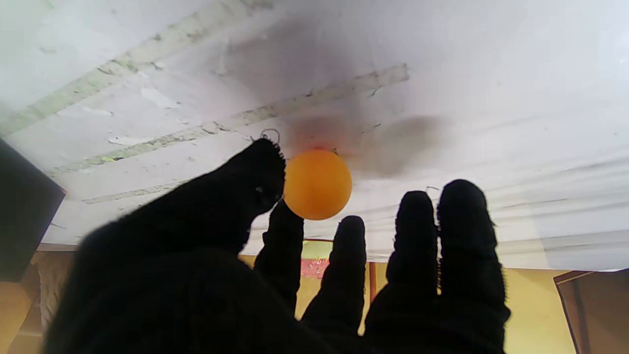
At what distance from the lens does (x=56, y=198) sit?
22.4 centimetres

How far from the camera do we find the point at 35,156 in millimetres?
181

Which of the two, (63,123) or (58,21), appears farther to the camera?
(63,123)

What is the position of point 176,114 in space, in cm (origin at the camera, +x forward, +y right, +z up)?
(13.5, -6.9, 3.3)

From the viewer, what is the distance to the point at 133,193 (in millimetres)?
236

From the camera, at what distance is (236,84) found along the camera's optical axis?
0.380ft

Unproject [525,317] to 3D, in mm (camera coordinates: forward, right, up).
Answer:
(430, 345, -224)

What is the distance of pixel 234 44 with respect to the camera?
0.099 meters

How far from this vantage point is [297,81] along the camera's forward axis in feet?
0.369

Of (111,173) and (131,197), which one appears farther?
(131,197)

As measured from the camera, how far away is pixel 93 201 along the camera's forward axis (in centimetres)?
25.7

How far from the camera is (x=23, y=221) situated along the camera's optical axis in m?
0.194

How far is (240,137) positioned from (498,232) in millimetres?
274

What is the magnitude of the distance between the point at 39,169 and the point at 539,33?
307 mm

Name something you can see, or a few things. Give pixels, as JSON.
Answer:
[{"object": "orange ball", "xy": [318, 184]}]

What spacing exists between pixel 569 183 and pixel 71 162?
1.136 ft

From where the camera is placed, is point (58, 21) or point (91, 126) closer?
point (58, 21)

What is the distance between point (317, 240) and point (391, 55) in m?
0.265
